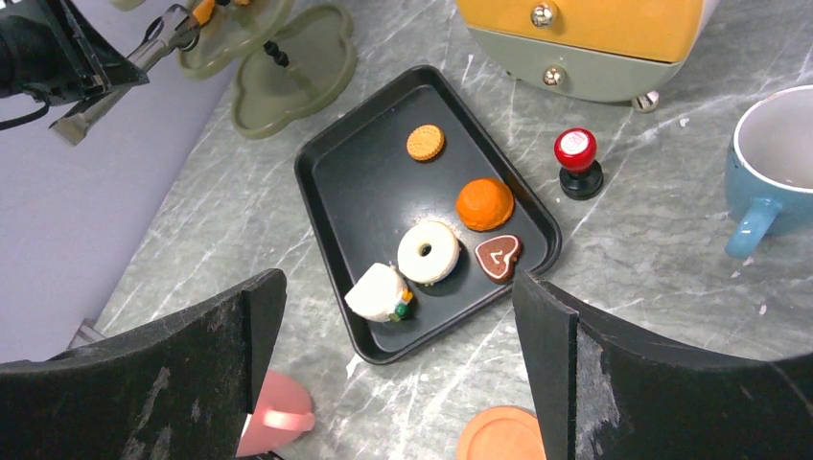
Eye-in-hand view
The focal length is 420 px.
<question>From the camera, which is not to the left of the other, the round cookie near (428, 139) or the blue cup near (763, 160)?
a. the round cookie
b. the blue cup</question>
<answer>b</answer>
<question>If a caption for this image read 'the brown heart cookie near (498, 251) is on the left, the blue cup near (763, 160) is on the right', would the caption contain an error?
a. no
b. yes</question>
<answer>a</answer>
